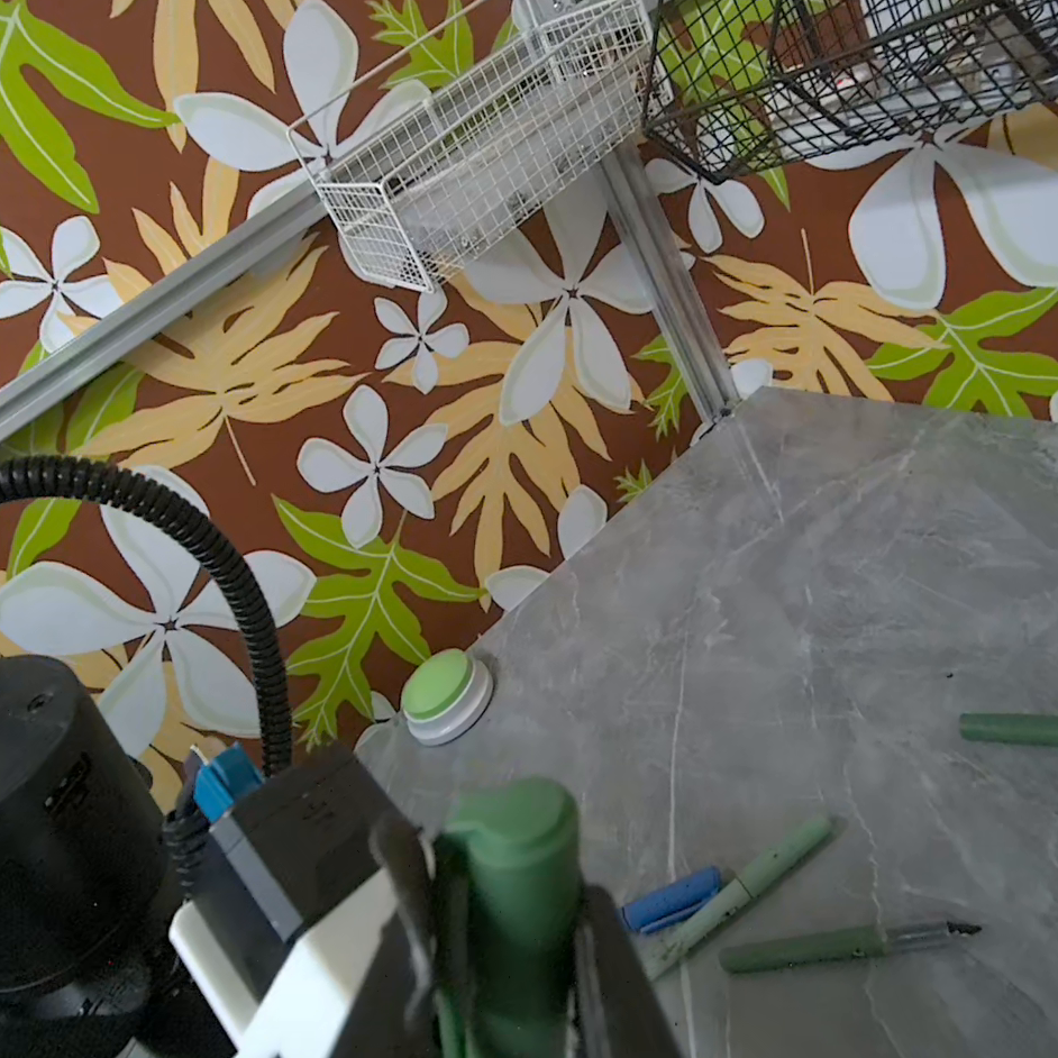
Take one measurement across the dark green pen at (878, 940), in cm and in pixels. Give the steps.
Physical size ≈ 12.3 cm
Edges: (720, 960), (980, 928)
Size in the image = √((980 - 720)² + (960 - 928)²) = 262 px
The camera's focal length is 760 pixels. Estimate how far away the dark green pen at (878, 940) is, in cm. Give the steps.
Depth = focal length · physical size / size in the image = 760 · 12.3 / 262 = 35.7 cm
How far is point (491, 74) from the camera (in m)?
0.694
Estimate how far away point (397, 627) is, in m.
0.790
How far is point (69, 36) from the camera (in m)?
0.578
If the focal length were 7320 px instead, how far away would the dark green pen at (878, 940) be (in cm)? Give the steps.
Depth = focal length · physical size / size in the image = 7320 · 12.3 / 262 = 343.6 cm
